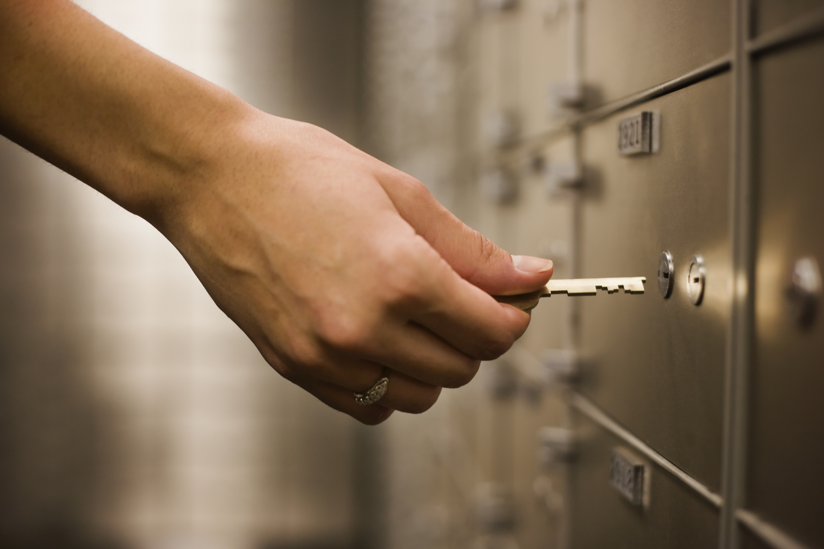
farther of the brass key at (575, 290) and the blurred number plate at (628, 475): the blurred number plate
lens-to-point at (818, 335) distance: 21.2 centimeters
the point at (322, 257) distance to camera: 23.9 centimeters
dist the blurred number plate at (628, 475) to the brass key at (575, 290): 8.9 centimeters
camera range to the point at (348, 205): 23.9 centimeters
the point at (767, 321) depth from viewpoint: 23.3 centimeters
